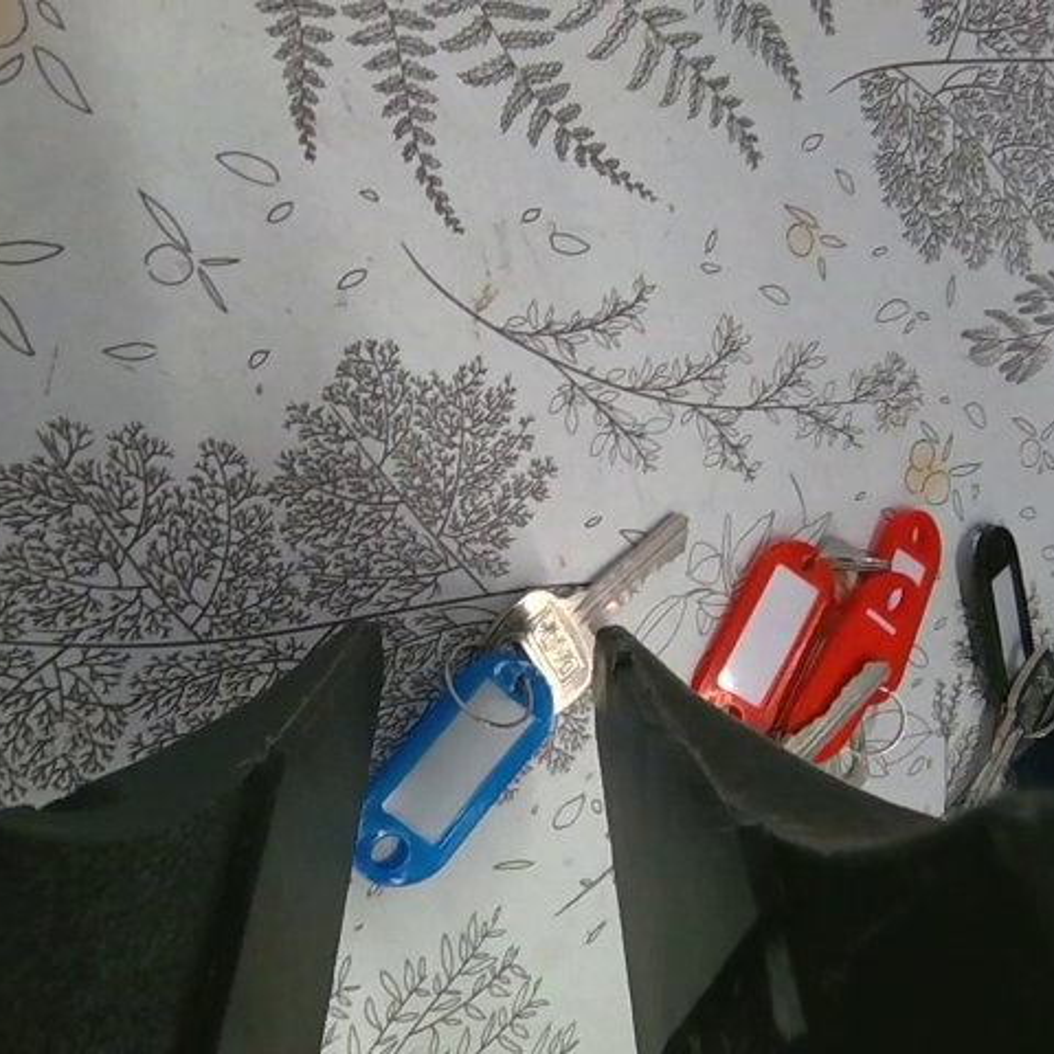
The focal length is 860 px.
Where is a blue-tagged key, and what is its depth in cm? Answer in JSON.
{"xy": [464, 752], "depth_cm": 16.0}
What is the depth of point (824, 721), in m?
0.188
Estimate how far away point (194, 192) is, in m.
0.135
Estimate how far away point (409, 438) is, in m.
0.152
